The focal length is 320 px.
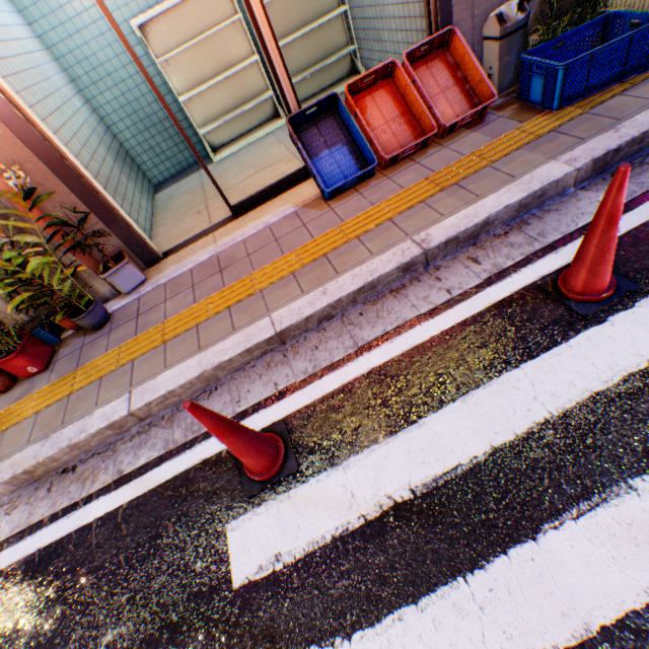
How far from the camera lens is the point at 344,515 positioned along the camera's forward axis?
1846 mm

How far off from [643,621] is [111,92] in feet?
25.8

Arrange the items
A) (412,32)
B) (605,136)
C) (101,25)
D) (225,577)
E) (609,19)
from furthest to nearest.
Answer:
(101,25) → (412,32) → (609,19) → (605,136) → (225,577)

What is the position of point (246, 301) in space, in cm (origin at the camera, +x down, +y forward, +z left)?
(-21, 303, 73)

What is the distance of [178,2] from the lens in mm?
4484

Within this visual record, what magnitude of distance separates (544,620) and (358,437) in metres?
1.13

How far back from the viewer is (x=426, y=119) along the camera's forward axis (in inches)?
136

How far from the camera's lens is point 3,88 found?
2.80 m

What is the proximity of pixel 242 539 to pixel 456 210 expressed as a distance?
2930 millimetres

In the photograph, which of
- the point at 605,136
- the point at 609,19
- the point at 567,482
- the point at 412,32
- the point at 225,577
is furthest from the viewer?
the point at 412,32

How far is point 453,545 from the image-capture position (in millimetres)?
1599

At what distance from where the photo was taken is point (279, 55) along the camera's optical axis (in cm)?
330

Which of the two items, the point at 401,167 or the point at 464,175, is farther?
the point at 401,167

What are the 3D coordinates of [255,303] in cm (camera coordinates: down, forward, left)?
(-19, 297, 64)

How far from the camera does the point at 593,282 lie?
203 cm

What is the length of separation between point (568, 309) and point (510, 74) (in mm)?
3188

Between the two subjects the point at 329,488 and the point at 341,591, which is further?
the point at 329,488

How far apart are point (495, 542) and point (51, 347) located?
445 cm

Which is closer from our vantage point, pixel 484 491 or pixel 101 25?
pixel 484 491

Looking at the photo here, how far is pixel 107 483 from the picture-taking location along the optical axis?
2551 millimetres

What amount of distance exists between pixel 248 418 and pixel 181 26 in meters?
6.00

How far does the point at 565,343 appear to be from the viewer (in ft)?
6.59

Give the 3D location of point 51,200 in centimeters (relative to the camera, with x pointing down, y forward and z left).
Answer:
(-129, 337, 284)
